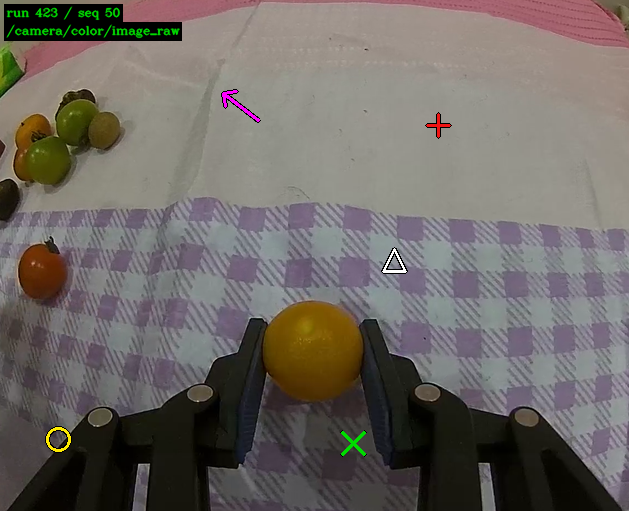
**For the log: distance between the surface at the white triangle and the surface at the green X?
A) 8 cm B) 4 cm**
A

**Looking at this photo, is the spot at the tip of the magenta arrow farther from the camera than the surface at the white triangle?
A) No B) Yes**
B

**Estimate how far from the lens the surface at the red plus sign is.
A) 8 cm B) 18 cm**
B

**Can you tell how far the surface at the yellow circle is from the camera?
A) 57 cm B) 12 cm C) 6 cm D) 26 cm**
B

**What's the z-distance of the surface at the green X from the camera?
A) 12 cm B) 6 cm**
A

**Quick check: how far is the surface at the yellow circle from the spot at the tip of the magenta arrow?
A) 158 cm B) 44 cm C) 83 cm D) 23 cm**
D

